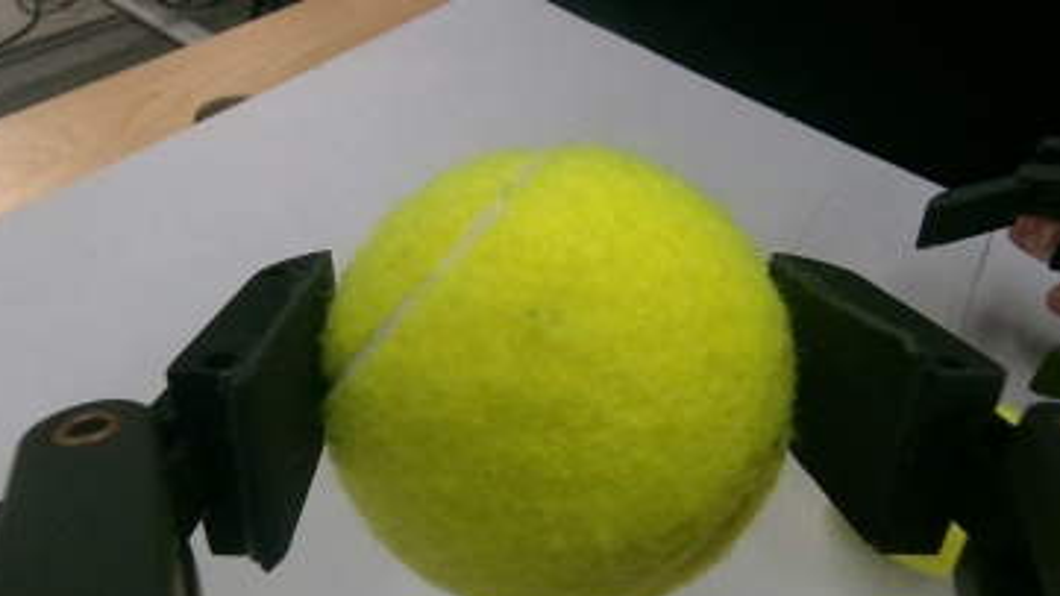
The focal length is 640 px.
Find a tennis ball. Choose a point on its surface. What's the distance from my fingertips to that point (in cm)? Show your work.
Where the fingertips would meet: pixel (535, 325), depth ≈ 10.8 cm
Tennis ball: pixel (556, 342), depth ≈ 7.9 cm
Forward = object depth - fingertip depth = 7.9 - 10.8 = -2.9 cm
Right of the fingertips ≈ 0.1 cm
Down from the fingertips ≈ 0.3 cm
Distance = sqrt(forward^2 + right^2 + down^2) = sqrt((-2.9)^2 + 0.1^2 + 0.3^2) = 2.9 cm
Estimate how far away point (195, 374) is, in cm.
7.5
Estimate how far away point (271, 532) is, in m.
0.083
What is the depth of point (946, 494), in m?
0.082
